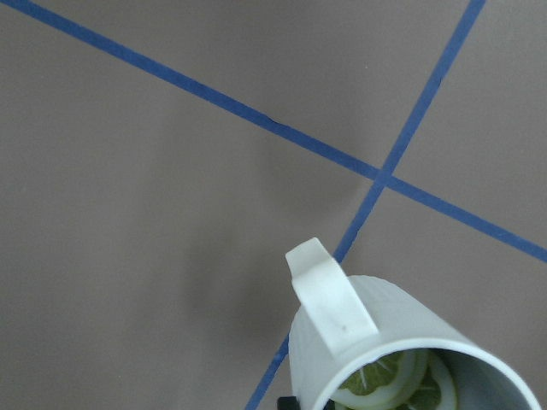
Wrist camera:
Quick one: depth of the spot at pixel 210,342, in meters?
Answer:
0.355 metres
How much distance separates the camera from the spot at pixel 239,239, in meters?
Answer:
0.329 metres
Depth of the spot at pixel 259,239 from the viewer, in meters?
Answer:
0.329 metres
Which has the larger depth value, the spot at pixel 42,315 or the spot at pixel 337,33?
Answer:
The spot at pixel 42,315
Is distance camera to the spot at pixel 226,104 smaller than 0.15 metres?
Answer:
No
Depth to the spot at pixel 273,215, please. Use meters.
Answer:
0.323 metres
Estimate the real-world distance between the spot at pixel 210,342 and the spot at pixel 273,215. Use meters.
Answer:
0.131 metres
